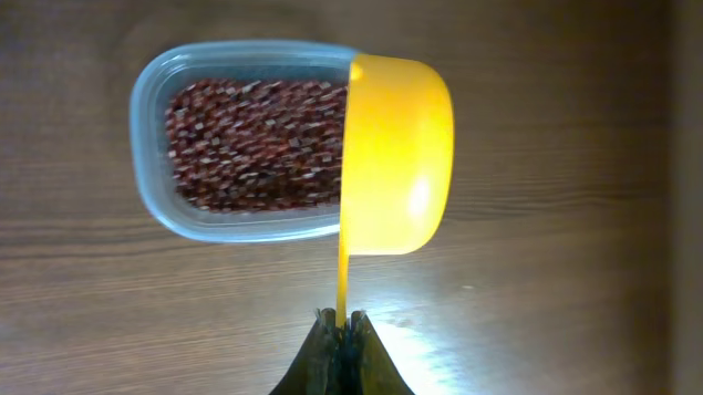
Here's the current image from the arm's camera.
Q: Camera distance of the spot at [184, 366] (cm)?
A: 28.0 centimeters
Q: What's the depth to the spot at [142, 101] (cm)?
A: 19.8 centimeters
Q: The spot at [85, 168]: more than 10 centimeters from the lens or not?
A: Yes
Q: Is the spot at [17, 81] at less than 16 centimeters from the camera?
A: No
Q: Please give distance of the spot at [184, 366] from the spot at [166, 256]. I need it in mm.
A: 90 millimeters
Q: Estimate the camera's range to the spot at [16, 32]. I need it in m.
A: 0.240 meters
